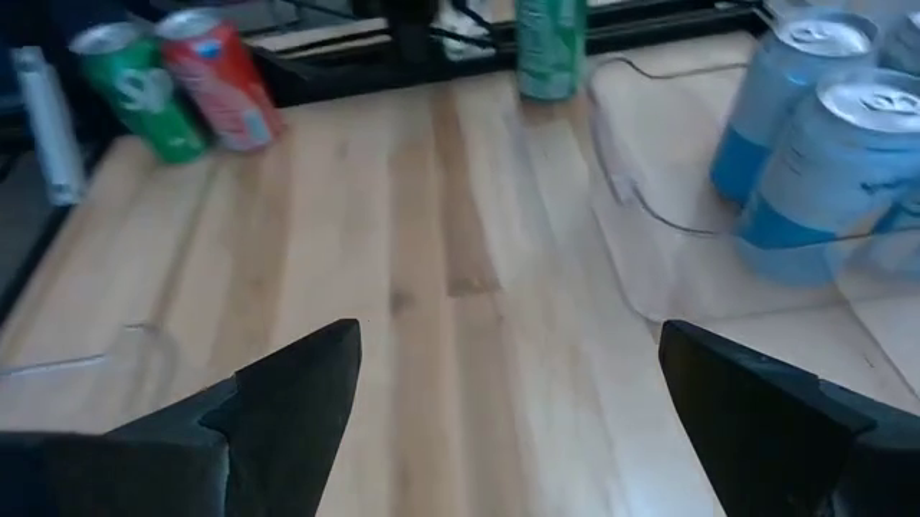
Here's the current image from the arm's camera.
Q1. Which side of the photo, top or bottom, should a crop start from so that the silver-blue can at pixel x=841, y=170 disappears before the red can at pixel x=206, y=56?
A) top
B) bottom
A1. B) bottom

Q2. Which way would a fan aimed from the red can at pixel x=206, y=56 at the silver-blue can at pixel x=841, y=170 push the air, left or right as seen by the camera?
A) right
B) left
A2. A) right

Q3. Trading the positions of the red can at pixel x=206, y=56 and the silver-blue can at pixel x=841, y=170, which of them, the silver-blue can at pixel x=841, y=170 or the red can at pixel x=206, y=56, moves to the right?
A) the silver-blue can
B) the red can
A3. B) the red can

